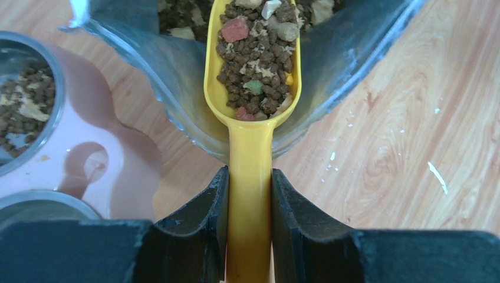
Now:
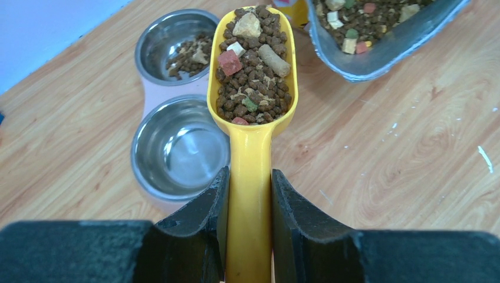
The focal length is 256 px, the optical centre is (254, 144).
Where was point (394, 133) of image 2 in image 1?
[334, 167]
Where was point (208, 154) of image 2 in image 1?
hidden
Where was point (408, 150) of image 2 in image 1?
[354, 187]
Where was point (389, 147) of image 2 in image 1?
[331, 188]
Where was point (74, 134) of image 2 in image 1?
out of view
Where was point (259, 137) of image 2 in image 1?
moved
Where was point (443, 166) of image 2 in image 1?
[396, 198]
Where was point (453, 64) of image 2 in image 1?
[384, 58]
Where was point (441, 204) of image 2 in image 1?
hidden
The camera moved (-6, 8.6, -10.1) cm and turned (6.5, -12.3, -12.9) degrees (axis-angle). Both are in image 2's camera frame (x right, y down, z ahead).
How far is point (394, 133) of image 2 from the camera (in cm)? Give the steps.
Same point in image 1: (334, 167)
Lens distortion: small
Without the rotation = (334, 167) rotated by (-6.5, 12.3, 12.9) degrees = (390, 226)
Parallax in y = 226 - 133 = 93 px
Pixels from centre = 226 - 144 = 82 px
Depth = (focal length * move down - pixels from centre * move ahead) / parallax = (256 * 8.6 - 82 * (-10.1)) / 93 = (2201.6 - (-828.2)) / 93 = 3029.8 / 93 = 32.6 cm
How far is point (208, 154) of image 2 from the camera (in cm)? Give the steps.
Same point in image 1: hidden, so can't triangulate
Depth by eye ≈ 33.4 cm
